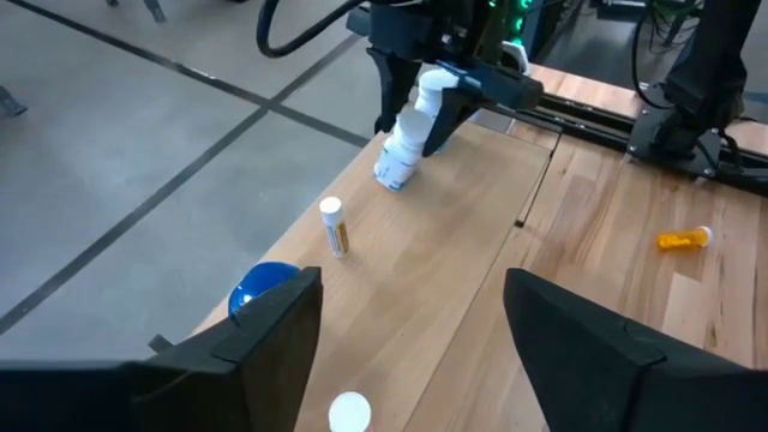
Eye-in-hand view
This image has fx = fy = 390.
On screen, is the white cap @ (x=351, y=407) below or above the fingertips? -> The white cap @ (x=351, y=407) appears below the fingertips in the 2D image.
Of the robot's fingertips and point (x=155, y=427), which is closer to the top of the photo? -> The robot's fingertips are nearer the top of the photo than point (x=155, y=427).
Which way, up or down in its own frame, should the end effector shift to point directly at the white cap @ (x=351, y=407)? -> Move down.
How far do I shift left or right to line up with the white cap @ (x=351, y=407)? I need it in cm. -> Roughly 3.3 cm left.
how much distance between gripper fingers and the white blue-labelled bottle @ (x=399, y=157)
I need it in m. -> 0.307 m, roughly.
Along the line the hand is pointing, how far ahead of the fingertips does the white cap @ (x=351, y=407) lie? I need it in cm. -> Approx. 9.1 cm.
